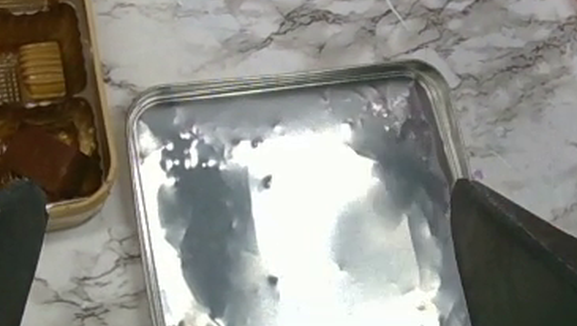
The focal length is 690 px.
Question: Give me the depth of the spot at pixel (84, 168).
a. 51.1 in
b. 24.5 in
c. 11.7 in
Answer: c.

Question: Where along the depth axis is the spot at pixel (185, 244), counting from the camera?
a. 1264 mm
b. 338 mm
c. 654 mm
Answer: b.

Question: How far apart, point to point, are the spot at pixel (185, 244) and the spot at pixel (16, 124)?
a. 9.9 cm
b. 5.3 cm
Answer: a.

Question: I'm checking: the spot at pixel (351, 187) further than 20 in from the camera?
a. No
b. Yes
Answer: a.

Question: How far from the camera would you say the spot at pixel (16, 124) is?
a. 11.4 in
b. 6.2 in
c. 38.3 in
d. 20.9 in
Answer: a.

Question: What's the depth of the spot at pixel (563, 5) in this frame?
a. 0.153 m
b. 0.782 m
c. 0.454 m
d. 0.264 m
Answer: c.

